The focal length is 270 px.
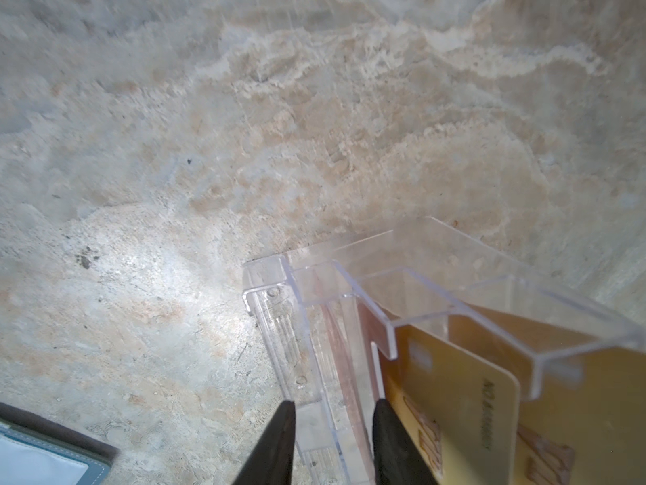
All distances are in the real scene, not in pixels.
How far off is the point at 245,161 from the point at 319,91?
4.5cm

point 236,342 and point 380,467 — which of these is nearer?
point 380,467

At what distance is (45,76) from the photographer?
11.5 cm

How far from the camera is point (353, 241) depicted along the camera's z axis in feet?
0.484

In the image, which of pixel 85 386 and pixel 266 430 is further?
pixel 85 386

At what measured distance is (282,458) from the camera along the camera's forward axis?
0.065 metres

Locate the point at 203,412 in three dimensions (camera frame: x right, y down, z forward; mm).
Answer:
(-77, 102, 170)

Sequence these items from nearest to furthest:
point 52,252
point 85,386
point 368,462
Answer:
point 52,252, point 85,386, point 368,462

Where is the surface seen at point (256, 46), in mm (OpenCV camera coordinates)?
(-28, -76, 119)

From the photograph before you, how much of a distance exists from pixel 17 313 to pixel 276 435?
16.1 cm

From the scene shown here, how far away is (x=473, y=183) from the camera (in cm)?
14.5

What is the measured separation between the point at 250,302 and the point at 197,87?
0.325 feet

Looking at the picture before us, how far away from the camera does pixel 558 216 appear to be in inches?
6.11

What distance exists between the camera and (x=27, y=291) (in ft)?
0.452

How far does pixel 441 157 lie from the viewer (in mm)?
140

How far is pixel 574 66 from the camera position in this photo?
134 millimetres

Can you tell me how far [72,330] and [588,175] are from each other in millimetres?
292
